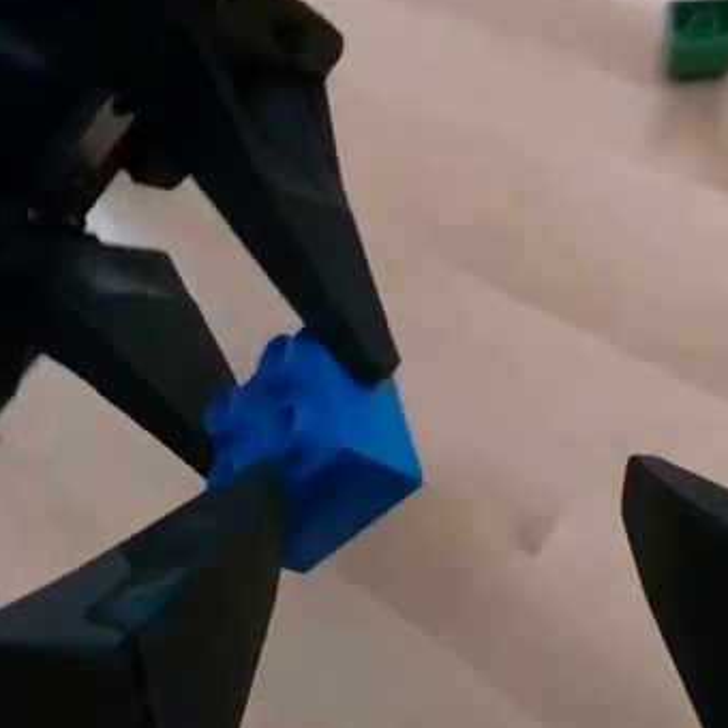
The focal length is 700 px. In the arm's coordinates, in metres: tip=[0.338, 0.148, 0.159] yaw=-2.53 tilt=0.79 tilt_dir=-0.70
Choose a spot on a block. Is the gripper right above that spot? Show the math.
Block: pixel (324, 444)
Spot straight below the gripper: (544, 590)
Gap right in the image ≈ -0.021 m
Gap up in the image ≈ 0.006 m
Image right, in the arm's axes = (cos(yaw), sin(yaw)) = (cos(-2.53), sin(-2.53)) = (-0.819, -0.574)
Image up, in the arm's axes = (-sin(yaw), cos(yaw)) = (0.574, -0.819)
Move = gap right × image right + gap up × image up = -0.021 × (-0.819, -0.574) + 0.006 × (0.574, -0.819) = (0.021, 0.007) m
New position = tip + move = (0.338, 0.148) + (0.021, 0.007) = (0.359, 0.155) m
Length of the move = √(0.021² + 0.007²) = 0.022 m
Lined up (within 0.02 m)? 0.022 ≥ 0.02, so no
